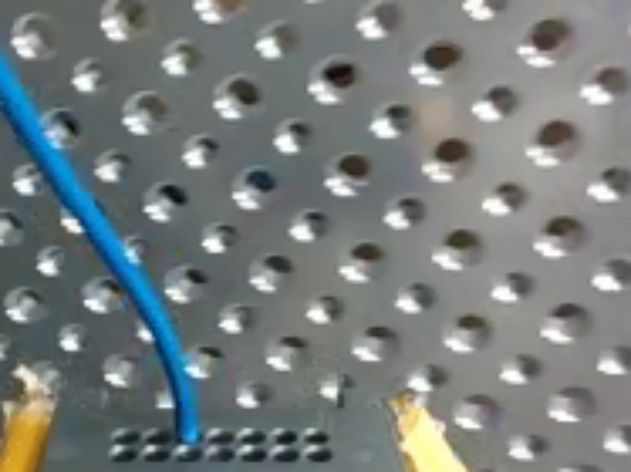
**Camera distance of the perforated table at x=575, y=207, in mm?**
About 214 mm

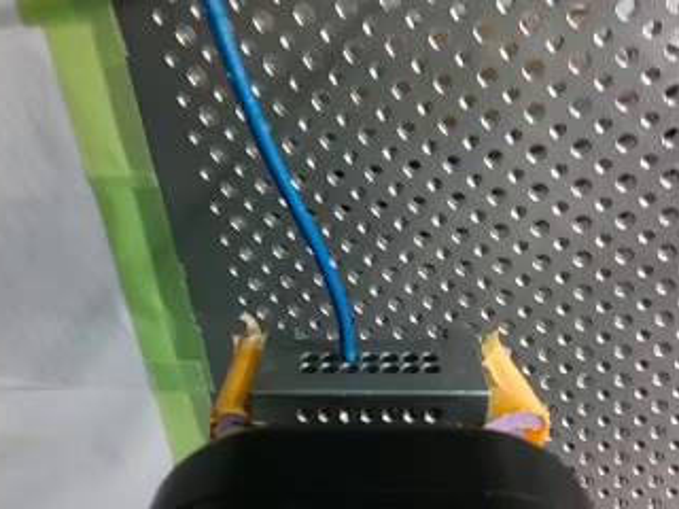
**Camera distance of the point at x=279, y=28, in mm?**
About 305 mm

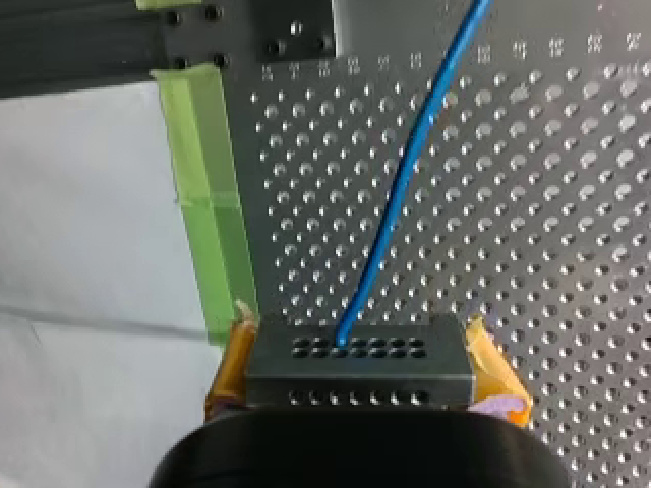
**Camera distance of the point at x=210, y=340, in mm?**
About 503 mm

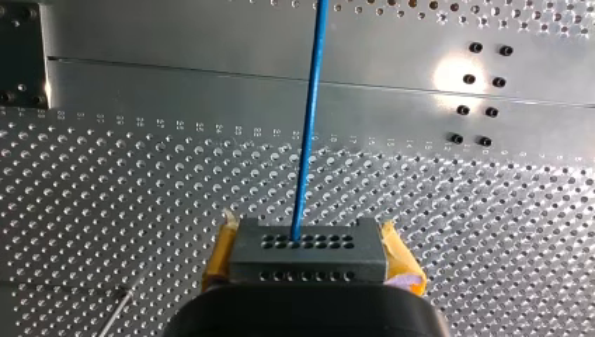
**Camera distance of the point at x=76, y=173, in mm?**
About 451 mm

